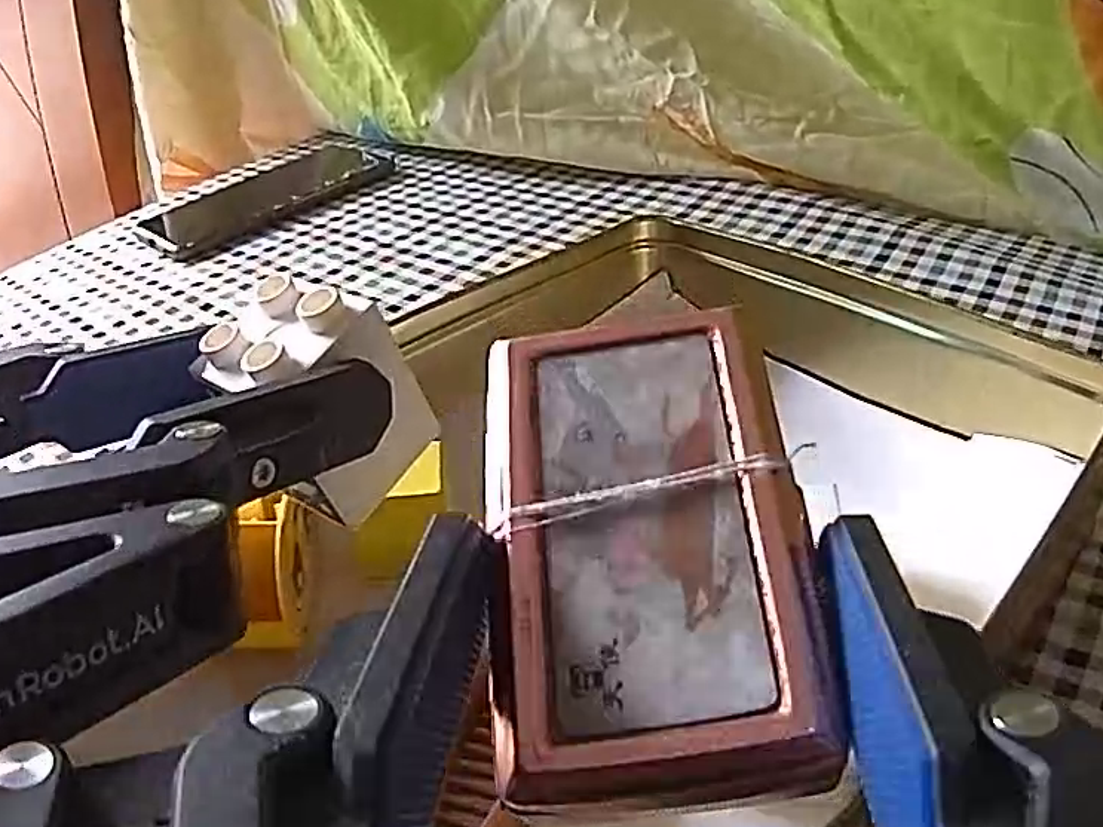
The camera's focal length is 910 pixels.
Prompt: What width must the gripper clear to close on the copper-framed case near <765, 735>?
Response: About 39 mm

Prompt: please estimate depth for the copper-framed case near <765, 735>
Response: About 94 mm

